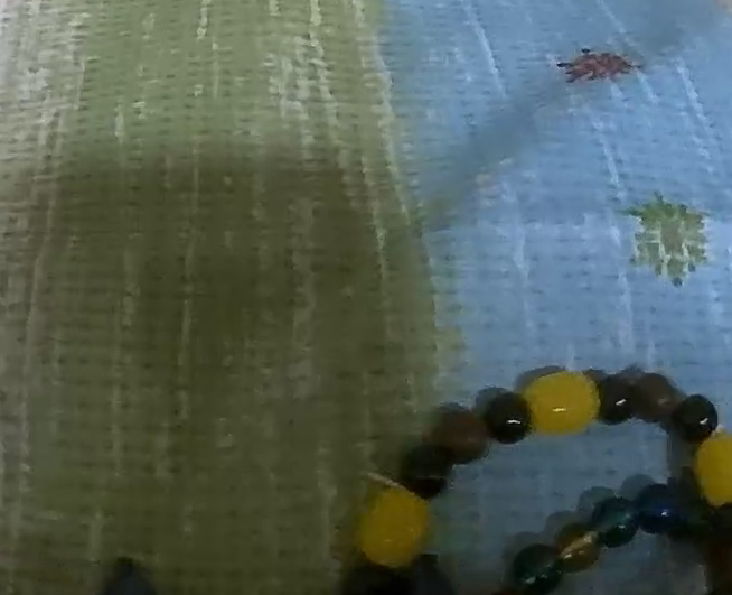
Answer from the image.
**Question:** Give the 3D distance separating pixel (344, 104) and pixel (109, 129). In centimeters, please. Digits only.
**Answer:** 5.7

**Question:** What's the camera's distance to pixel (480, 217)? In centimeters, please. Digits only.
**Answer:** 14.8

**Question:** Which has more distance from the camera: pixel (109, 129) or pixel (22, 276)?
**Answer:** pixel (109, 129)

